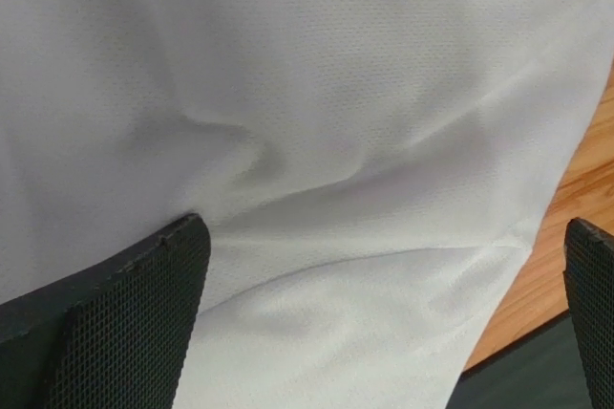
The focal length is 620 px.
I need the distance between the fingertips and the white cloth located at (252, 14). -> 60 millimeters
